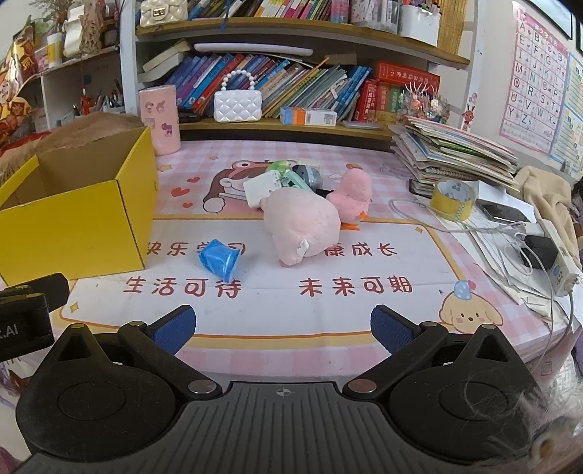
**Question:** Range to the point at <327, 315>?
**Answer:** 10.3 inches

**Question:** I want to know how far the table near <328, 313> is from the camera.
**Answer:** 10.4 inches

